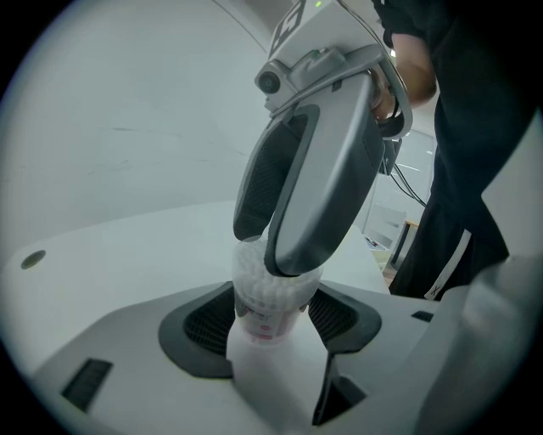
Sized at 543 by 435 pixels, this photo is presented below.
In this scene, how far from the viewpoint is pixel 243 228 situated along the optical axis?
0.371 ft

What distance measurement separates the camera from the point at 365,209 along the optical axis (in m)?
2.417

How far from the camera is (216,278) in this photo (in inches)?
6.09

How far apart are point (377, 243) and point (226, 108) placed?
58.59 inches

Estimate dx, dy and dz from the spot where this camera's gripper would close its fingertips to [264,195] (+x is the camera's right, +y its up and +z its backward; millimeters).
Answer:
(-15, 75, -7)

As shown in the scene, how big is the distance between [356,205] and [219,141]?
0.844 metres

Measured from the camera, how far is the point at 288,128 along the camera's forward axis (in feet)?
0.336

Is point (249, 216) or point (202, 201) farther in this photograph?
point (202, 201)

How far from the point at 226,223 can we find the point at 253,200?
255 mm

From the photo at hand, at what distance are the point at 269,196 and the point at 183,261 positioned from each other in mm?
167

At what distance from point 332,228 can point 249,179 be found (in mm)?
82

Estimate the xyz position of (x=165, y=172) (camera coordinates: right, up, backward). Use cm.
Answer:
(-48.5, 21.6, -47.1)

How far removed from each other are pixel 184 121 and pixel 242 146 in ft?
1.444

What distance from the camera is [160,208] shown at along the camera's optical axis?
0.493 metres

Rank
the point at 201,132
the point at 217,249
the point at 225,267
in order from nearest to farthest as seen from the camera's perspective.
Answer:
the point at 225,267 → the point at 217,249 → the point at 201,132

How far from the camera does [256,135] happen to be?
943 millimetres

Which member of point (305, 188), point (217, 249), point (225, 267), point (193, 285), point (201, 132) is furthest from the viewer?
point (201, 132)

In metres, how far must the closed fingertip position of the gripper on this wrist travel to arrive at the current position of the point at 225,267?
0.105

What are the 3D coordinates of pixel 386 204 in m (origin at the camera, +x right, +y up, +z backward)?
(2.288, 0.296, -2.052)

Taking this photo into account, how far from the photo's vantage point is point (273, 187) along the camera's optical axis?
118 millimetres

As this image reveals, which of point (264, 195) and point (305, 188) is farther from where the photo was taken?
point (264, 195)

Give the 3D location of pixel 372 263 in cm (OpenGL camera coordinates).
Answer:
(21.1, -9.3, -21.9)

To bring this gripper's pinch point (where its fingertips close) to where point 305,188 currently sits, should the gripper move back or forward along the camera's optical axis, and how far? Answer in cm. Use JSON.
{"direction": "back", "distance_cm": 4.6}

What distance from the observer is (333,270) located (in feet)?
0.639

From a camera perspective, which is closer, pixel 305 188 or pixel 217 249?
pixel 305 188

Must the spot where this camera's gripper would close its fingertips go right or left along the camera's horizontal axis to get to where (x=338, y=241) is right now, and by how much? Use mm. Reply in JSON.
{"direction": "right", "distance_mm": 29}

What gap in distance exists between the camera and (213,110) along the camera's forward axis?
56.3cm
